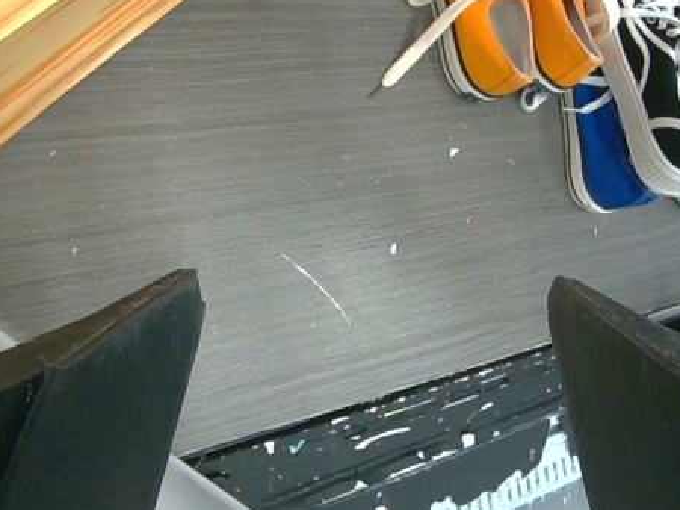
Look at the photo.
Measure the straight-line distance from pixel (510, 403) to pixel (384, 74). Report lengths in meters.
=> 0.313 m.
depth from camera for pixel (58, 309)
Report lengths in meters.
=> 0.398 m.
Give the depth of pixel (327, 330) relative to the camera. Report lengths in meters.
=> 0.470 m.
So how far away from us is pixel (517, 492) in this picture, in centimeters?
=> 53.6 cm.
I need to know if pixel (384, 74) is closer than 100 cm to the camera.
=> Yes.
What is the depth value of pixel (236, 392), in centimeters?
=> 44.2 cm.
